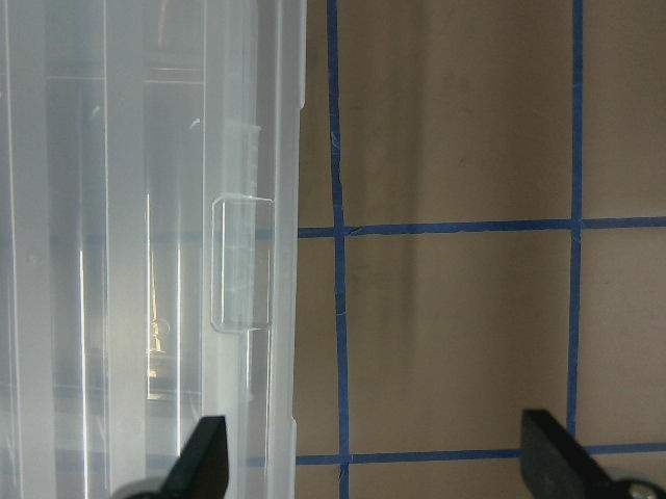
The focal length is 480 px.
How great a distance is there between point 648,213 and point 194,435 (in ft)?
1.65

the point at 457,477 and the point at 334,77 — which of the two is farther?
the point at 457,477

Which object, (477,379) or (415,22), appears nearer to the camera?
(415,22)

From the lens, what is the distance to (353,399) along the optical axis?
0.50 metres

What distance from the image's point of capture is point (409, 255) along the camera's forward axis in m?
0.48

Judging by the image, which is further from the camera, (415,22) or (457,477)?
(457,477)

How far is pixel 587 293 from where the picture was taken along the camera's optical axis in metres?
0.49

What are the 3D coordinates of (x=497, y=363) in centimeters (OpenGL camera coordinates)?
(16.7, -11.7, -49.7)

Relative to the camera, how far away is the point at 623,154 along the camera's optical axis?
18.74 inches

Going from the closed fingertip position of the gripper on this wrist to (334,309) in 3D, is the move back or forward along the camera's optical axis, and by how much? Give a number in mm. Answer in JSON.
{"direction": "forward", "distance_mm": 329}

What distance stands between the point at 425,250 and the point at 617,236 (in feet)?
0.64

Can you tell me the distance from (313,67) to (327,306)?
0.769 feet

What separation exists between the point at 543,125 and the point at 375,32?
0.613 ft

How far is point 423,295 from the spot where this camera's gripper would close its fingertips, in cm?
33.8

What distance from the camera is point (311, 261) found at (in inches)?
19.05

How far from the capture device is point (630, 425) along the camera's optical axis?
1.655 feet

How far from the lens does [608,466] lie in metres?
0.51

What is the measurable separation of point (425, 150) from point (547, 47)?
0.501ft

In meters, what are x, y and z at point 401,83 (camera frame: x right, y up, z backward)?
(0.064, 0.161, -0.468)

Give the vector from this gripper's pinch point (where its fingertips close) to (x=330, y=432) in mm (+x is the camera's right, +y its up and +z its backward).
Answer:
(-17, -133, -342)

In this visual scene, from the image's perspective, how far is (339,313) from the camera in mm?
490

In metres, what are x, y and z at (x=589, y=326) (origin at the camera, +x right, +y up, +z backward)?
(0.260, -0.079, -0.493)

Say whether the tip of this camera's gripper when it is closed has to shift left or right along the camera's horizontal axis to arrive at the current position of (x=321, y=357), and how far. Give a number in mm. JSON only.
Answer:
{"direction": "left", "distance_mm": 26}

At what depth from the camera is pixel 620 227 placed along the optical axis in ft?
1.59

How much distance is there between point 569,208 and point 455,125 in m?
0.14
